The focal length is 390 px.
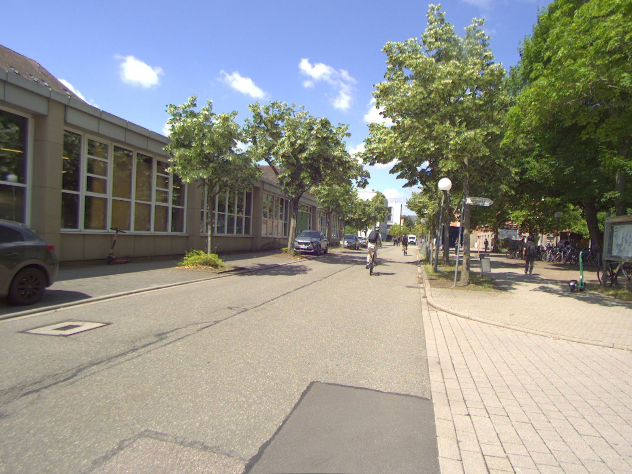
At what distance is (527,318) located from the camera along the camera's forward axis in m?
6.95

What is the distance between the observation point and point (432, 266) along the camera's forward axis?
16.3 m

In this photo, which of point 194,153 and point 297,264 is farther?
point 297,264

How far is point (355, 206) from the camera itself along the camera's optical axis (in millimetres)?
47482

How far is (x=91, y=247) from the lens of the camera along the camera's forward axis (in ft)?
42.6

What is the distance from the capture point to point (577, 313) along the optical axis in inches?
297

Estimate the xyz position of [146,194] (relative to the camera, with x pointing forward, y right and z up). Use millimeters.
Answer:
(15880, -6920, 1669)

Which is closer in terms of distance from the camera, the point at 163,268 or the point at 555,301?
the point at 555,301

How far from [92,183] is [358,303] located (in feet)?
34.6

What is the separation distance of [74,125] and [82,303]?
813cm

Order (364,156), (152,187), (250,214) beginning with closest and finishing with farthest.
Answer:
(152,187) → (364,156) → (250,214)

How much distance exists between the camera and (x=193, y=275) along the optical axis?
36.4 ft

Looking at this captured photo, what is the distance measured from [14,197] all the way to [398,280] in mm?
11836

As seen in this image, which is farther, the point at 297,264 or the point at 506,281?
the point at 297,264

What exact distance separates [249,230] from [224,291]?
17.2 meters

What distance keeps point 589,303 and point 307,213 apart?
33.0 meters

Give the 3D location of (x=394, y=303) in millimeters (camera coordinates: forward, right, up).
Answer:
(8098, 1638, -1343)

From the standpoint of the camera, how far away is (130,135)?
1402cm

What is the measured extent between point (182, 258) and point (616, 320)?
12.1 m

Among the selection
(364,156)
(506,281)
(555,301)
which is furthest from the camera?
(364,156)

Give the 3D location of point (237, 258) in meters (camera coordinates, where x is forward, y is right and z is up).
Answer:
(16.66, -3.35, -0.89)

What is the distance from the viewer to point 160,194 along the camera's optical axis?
16980 millimetres

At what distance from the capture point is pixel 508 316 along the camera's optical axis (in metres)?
7.11
